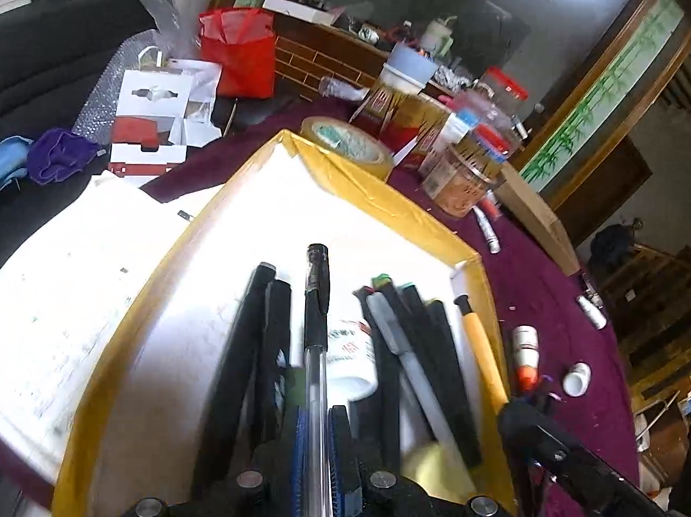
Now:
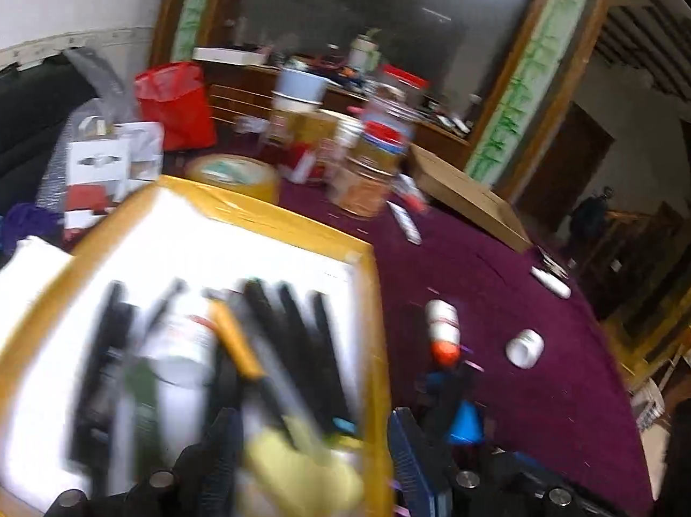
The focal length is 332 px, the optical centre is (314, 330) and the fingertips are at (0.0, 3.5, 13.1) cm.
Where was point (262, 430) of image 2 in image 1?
[418, 453]
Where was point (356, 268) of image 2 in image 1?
[462, 277]
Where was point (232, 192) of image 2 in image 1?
[356, 167]
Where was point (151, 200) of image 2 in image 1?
[266, 156]
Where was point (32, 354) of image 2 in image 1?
[144, 333]
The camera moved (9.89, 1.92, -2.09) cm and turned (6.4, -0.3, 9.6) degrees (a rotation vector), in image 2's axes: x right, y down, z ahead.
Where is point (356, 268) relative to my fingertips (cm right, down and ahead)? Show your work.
In image 1: (462, 277)
Lens distortion: too large to triangulate
Estimated depth ≈ 33.6 cm
Right of the camera = (x − centre x) × depth ÷ focal length = (356 − 314) × 33.6 ÷ 332 = 4.3 cm
Down from the camera = (y − centre y) × depth ÷ focal length = (268 − 330) × 33.6 ÷ 332 = -6.3 cm
From the fingertips = (right, down, depth) − fingertips = (4.3, -6.3, 33.6) − (0.0, 3.5, 13.1) = (4.3, -9.8, 20.5) cm
Between the fingers? no
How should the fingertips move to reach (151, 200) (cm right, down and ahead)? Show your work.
In image 1: (266, 156)
Lens distortion: too large to triangulate
Estimated depth ≈ 27.7 cm
Right of the camera ≈ -15.9 cm
Down from the camera ≈ -12.6 cm
From the fingertips = (right, down, depth) − fingertips = (-15.9, -12.6, 27.7) − (0.0, 3.5, 13.1) = (-15.9, -16.1, 14.6) cm
Between the fingers? no
